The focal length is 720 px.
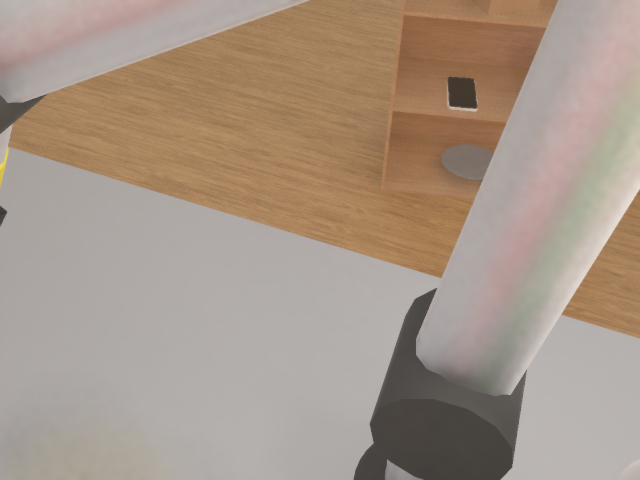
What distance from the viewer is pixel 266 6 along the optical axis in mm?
298

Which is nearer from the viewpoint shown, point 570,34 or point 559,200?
point 570,34

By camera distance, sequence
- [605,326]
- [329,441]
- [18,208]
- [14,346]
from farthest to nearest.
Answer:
[605,326]
[18,208]
[14,346]
[329,441]

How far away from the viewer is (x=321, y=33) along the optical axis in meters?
2.707

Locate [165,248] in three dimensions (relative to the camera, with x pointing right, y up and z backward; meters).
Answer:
(-0.164, -0.009, -0.768)

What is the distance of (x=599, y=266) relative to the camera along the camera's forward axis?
5.978 feet

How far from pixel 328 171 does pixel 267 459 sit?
153.8 centimetres

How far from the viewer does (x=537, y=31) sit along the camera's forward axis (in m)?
1.942

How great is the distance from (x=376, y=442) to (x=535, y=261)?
16.9 centimetres

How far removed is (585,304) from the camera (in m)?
1.724

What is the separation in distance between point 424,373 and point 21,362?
1.343ft

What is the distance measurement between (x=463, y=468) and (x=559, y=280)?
0.149m

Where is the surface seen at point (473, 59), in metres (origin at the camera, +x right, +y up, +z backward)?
(0.428, 0.504, -2.021)

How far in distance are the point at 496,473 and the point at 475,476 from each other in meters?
0.014

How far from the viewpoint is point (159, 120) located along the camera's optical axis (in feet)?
7.362

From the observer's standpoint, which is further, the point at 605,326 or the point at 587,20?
the point at 605,326

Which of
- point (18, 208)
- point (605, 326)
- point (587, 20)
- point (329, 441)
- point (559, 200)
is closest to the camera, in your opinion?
point (587, 20)

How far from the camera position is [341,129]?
2.239 metres

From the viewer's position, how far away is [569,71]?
272mm

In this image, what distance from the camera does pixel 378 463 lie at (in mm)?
550

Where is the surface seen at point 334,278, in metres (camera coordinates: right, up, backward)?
(0.015, -0.039, -0.743)

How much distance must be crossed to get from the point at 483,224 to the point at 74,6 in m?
0.208
